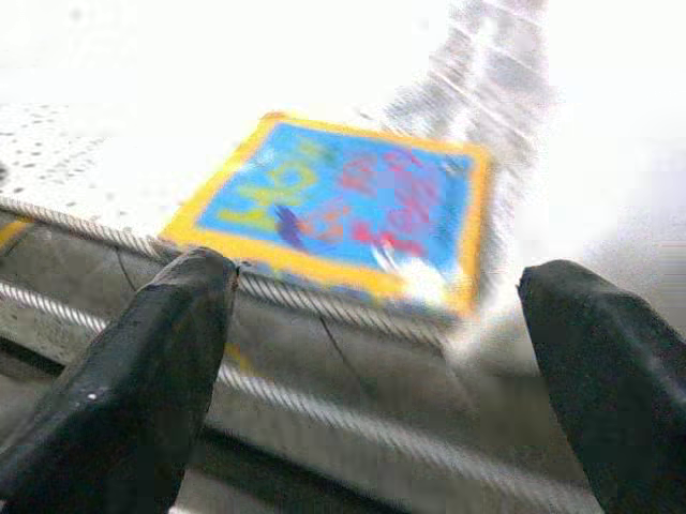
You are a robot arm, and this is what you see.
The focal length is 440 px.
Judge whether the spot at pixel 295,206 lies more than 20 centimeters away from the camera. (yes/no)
yes
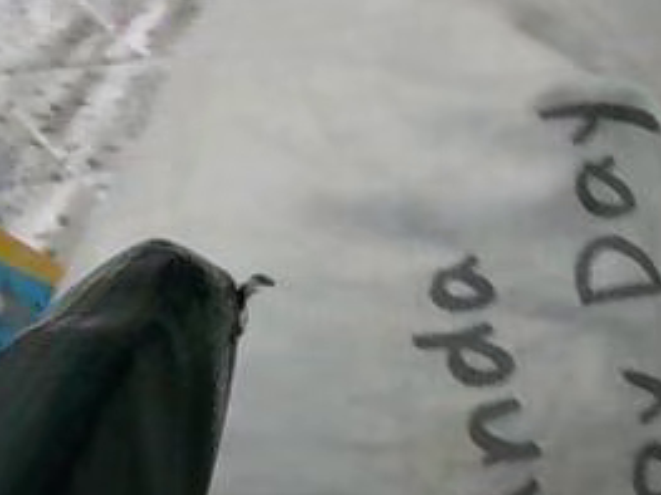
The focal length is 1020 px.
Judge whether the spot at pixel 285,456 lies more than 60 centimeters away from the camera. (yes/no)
no
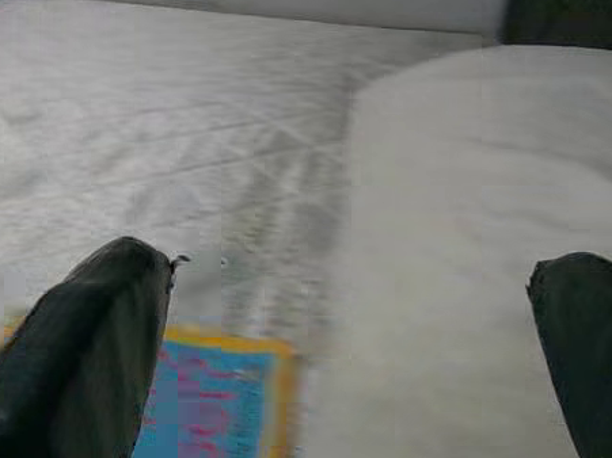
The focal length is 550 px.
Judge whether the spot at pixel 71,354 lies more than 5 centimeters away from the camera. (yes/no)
yes
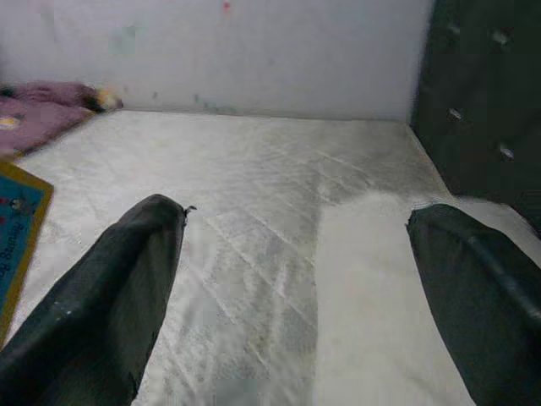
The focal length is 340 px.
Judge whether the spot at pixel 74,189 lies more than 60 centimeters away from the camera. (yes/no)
yes
